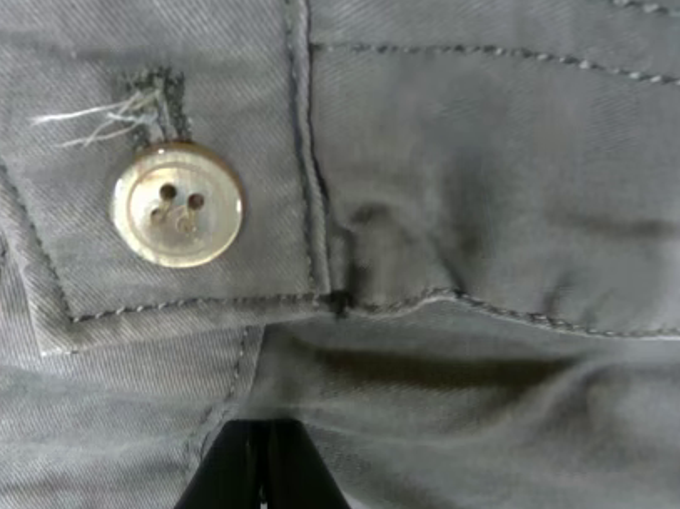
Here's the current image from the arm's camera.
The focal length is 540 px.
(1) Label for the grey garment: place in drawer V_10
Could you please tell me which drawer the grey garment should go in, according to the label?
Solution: Drawer V_10
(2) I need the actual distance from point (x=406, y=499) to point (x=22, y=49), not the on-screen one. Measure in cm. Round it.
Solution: 10 cm
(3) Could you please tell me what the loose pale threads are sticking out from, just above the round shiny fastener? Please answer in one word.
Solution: Buttonhole
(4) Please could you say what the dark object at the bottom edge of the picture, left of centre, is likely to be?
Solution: The gripper's fingers
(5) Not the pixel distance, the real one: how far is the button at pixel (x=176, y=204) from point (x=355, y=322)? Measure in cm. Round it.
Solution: 3 cm
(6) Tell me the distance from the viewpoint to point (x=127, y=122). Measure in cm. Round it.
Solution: 7 cm
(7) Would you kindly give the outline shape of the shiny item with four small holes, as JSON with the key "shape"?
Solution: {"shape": "round"}
